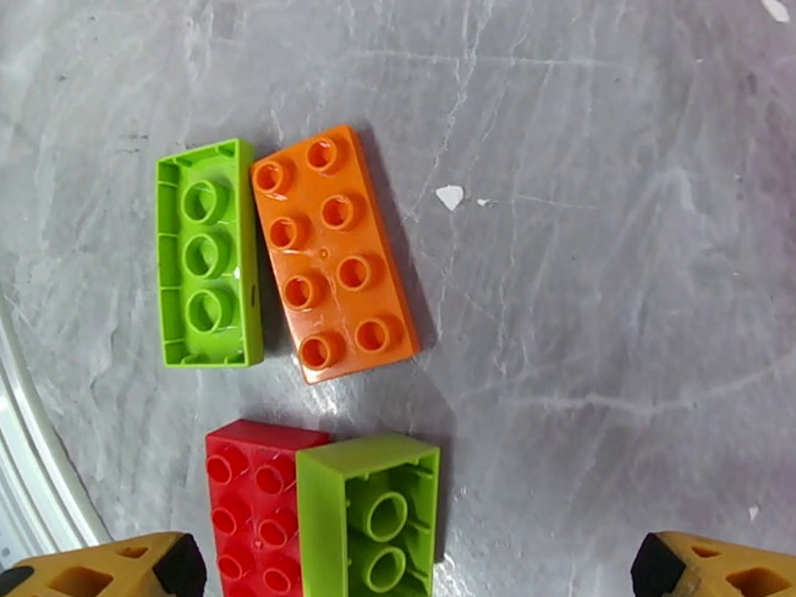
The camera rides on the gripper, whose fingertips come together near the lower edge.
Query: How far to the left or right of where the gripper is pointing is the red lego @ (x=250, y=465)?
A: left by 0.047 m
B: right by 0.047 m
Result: A
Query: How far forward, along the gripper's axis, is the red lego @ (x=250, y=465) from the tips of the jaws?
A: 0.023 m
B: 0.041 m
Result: B
